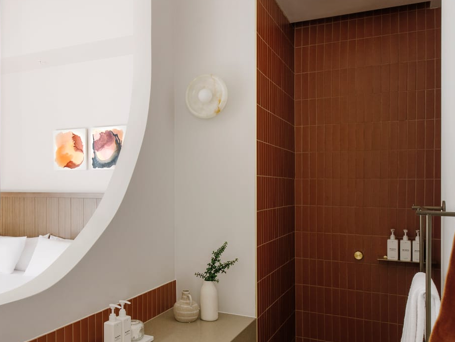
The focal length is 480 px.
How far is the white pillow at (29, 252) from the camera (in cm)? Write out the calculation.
Edges: (33, 237), (18, 271)
Real size ≈ 29.3 cm
Size in pixels = √((33 − 18)² + (271 − 237)²) = 37 px
Depth = focal length × real size / size in pixels = 480 × 29.3 / 37 = 380.1 cm
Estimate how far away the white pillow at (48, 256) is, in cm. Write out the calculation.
Edges: (47, 236), (32, 277)
Real size ≈ 31.6 cm
Size in pixels = √((47 − 32)² + (277 − 236)²) = 44 px
Depth = focal length × real size / size in pixels = 480 × 31.6 / 44 = 344.7 cm
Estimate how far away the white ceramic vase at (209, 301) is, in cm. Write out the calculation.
Edges: (208, 281), (209, 321)
Real size ≈ 19.7 cm
Size in pixels = √((209 − 208)² + (321 − 281)²) = 40 px
Depth = focal length × real size / size in pixels = 480 × 19.7 / 40 = 236.4 cm
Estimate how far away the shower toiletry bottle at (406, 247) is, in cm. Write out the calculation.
Edges: (405, 228), (405, 261)
Real size ≈ 19.0 cm
Size in pixels = 261 − 228 = 33 px
Depth = focal length × real size / size in pixels = 480 × 19.0 / 33 = 276.4 cm
